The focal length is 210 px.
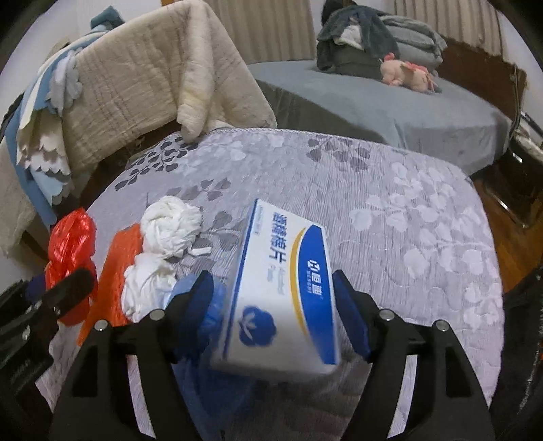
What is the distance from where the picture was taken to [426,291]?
119 millimetres

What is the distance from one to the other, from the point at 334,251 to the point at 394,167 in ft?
0.48

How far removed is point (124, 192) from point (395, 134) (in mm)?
578

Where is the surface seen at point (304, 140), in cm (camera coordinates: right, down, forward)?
(4.4, -11.1, 26.7)

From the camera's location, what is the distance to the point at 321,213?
185 millimetres

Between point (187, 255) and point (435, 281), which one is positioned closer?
point (435, 281)

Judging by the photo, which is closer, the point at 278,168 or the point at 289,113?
the point at 278,168

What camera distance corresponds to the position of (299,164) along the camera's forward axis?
0.24 meters

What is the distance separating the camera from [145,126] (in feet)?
1.13

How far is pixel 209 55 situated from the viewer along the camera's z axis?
0.848 ft

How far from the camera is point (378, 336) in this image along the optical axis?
0.06 meters

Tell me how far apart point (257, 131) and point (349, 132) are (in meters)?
0.32

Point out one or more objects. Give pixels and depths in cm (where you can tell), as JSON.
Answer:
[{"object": "orange sleeve", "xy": [115, 271], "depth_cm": 13.5}, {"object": "blue crumpled bag", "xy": [206, 325], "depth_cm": 8.5}, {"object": "red bag", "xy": [69, 244]}]

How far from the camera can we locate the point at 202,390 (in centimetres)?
9.6

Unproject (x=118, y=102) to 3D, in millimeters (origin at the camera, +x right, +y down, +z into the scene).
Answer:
(-309, -241, 278)

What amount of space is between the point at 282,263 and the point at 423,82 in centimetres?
114.1

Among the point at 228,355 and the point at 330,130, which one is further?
the point at 330,130

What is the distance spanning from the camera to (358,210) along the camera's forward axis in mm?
182
